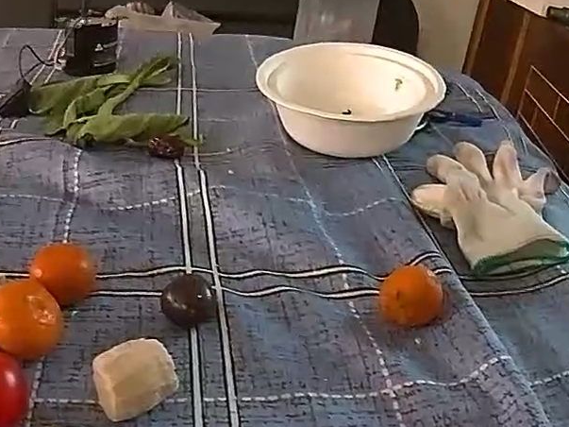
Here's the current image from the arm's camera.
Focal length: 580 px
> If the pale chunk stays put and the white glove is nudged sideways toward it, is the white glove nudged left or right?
Left
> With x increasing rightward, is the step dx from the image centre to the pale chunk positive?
No
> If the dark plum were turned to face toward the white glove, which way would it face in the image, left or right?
Right
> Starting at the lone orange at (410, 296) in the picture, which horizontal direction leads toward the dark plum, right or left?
Left
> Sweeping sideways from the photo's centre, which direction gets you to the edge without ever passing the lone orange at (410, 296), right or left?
Left
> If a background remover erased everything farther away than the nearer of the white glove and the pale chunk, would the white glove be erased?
Yes
